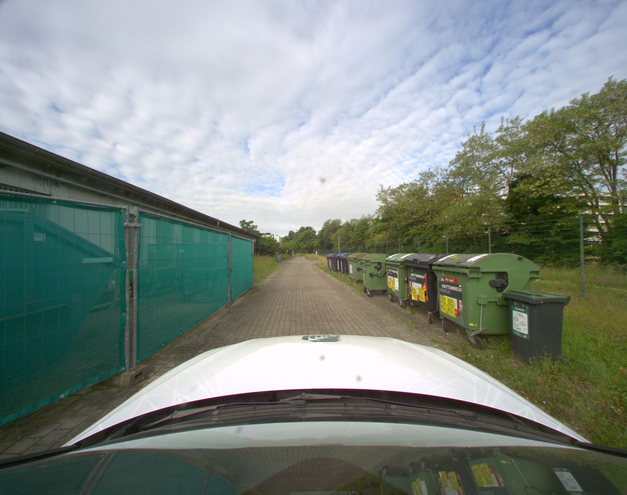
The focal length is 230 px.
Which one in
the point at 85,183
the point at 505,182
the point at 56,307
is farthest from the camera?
the point at 505,182

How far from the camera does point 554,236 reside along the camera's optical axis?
18956 mm

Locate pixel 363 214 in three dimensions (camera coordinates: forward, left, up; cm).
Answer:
(7191, -1392, 954)

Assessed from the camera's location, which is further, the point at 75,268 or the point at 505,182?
the point at 505,182

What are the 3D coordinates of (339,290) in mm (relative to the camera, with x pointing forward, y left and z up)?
(9238, -866, -1712)

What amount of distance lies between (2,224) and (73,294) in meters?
0.75

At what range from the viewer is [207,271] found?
15.6ft

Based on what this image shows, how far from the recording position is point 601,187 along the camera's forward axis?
15.0 m

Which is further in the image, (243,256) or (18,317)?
(243,256)

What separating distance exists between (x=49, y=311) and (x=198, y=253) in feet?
7.76

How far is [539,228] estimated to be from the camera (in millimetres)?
20053

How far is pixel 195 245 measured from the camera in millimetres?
4264

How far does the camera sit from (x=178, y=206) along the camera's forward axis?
12253mm

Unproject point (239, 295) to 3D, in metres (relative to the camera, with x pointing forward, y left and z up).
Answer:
(7.19, 2.40, -1.50)

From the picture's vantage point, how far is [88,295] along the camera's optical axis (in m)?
2.36

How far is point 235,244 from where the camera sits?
22.3 feet

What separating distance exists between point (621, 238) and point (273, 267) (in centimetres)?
2418

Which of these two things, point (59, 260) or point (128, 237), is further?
point (128, 237)

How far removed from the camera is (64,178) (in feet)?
22.3

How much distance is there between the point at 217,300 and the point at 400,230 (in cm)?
4221

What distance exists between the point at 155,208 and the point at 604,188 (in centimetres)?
2630

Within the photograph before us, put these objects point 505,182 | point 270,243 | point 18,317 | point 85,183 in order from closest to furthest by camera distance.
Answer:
1. point 18,317
2. point 85,183
3. point 505,182
4. point 270,243

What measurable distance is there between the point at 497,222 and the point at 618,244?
703 centimetres
